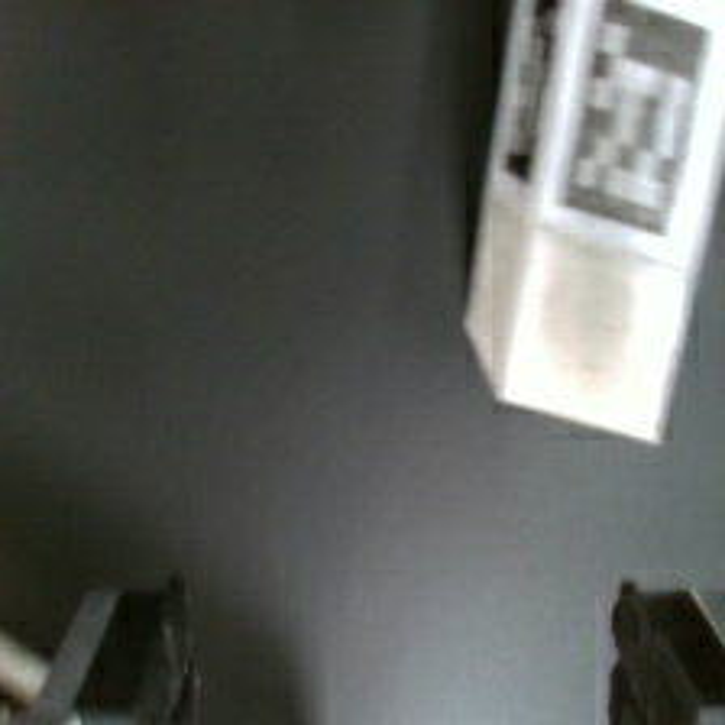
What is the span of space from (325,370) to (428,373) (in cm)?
2.5

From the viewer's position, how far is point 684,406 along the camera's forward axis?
0.13 meters

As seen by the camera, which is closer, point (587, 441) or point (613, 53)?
point (613, 53)

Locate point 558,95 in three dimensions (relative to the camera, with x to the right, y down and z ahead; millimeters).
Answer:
(31, -24, 84)

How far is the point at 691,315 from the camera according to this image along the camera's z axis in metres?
0.12

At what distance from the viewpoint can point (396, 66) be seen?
4.42 inches

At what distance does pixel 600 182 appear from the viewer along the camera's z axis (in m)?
0.09

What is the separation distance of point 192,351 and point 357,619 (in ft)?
0.19

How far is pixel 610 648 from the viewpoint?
13.9 cm

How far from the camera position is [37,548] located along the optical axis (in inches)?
5.05

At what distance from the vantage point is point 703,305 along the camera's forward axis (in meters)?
0.12

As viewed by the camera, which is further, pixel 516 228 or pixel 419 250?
pixel 419 250

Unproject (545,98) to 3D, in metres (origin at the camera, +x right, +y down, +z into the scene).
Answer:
(0.031, -0.025, 0.088)

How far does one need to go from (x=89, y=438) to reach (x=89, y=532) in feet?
0.05

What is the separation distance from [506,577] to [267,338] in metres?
0.07

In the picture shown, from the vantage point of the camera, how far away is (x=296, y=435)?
0.13 meters

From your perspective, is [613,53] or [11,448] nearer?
[613,53]

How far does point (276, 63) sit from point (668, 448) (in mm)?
109

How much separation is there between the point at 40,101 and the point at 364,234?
7.2 cm

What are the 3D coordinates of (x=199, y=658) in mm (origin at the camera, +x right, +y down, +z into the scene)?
(-44, 45, 135)

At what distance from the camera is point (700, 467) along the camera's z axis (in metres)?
0.13
